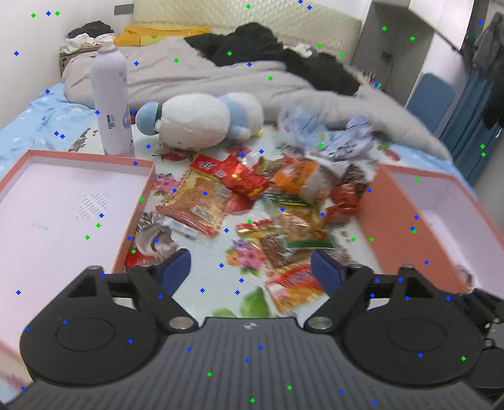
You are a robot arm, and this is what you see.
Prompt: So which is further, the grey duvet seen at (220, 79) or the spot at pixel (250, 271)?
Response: the grey duvet seen at (220, 79)

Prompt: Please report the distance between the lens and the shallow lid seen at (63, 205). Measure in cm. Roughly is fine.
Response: about 29 centimeters

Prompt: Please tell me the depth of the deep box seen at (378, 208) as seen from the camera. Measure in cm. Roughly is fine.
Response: about 36 centimeters

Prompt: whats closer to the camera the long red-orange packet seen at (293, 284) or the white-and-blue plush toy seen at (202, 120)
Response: the long red-orange packet

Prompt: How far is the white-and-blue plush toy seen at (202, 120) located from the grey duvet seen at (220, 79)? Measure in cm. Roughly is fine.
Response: about 26 centimeters

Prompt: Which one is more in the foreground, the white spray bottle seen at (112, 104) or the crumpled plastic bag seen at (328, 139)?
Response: the white spray bottle

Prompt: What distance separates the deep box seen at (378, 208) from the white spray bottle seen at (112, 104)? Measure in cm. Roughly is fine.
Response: about 46 centimeters

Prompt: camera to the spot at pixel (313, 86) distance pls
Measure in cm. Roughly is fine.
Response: about 77 centimeters

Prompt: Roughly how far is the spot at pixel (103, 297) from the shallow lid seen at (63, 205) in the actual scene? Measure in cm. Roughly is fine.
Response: about 34 centimeters

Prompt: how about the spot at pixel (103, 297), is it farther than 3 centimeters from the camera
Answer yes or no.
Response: yes

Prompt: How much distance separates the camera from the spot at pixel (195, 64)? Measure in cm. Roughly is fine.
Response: about 70 centimeters

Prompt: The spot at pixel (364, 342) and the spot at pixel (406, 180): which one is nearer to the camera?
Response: the spot at pixel (364, 342)

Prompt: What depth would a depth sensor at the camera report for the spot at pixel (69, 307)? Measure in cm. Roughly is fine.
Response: about 5 centimeters

